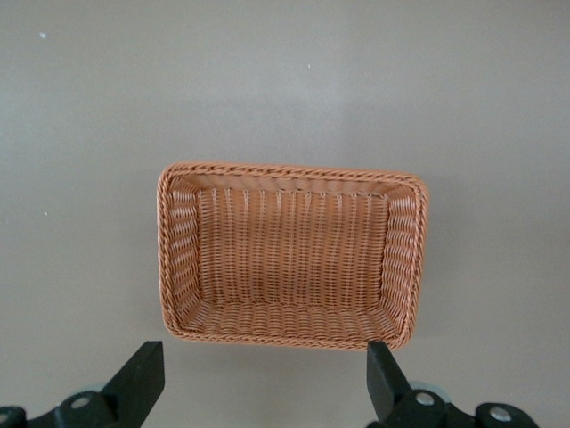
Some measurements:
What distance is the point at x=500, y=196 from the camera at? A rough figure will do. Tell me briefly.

Roughly 19 inches from the viewpoint.

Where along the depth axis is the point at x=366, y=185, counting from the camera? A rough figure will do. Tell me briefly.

18 inches.

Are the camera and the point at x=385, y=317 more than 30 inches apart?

no

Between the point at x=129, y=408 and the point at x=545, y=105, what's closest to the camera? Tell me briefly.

The point at x=129, y=408.

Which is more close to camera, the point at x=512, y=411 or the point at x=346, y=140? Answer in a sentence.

That would be the point at x=512, y=411.

